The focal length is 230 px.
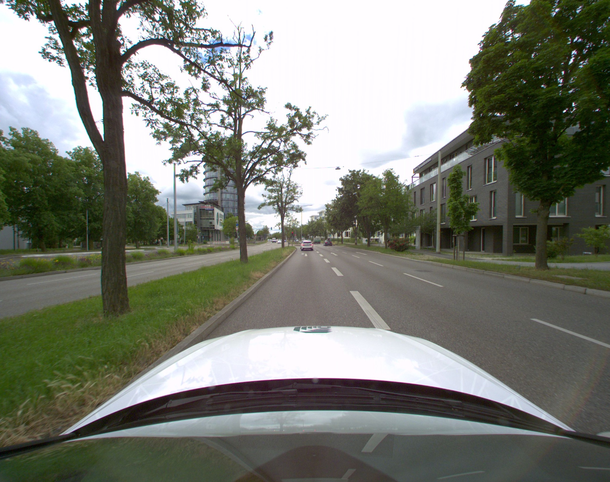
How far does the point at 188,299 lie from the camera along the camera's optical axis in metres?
4.70

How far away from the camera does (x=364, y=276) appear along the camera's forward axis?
31.2ft

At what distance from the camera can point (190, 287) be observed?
21.1ft

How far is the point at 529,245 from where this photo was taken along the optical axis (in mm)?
23352

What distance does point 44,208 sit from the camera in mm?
28509

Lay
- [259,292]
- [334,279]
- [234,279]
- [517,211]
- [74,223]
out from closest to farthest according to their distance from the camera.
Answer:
[259,292]
[234,279]
[334,279]
[517,211]
[74,223]

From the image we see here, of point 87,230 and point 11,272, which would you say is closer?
point 11,272

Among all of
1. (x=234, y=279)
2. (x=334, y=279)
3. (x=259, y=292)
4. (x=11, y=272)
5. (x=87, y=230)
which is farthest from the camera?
(x=87, y=230)

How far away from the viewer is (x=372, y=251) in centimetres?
2592

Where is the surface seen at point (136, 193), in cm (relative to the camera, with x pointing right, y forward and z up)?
(-3153, 4159, 833)

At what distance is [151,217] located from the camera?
41.8 metres

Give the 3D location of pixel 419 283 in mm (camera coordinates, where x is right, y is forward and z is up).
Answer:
(3816, 7913, -1488)

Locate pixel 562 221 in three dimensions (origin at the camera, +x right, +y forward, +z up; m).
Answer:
(22.00, 19.83, 1.56)

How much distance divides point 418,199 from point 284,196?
23.2 meters

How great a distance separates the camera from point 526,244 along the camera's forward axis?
23378 millimetres

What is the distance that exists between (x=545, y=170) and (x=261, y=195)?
3134cm

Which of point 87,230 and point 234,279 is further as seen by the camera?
point 87,230

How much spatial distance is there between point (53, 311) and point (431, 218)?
106 ft

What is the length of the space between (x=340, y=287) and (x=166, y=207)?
2305 inches

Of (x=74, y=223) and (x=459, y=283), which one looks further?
(x=74, y=223)

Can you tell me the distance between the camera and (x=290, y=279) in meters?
8.93

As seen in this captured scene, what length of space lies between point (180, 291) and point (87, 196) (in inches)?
1586

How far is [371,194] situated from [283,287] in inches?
817
